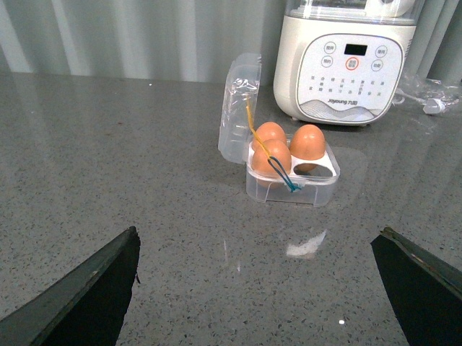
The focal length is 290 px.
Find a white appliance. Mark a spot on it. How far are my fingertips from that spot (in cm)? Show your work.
Where the fingertips would meet: pixel (256, 237), depth ≈ 10.2 cm
White appliance: pixel (343, 48), depth ≈ 41.8 cm
Forward = object depth - fingertip depth = 41.8 - 10.2 = 31.6 cm
Right of the fingertips ≈ 15.6 cm
Down from the fingertips ≈ -21.0 cm
Total distance = √(forward² + right² + down²) = √(31.6² + 15.6² + (-21.0)²) = 41.0 cm
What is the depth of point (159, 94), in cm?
63.3
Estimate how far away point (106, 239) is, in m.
0.261
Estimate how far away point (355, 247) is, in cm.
26.7
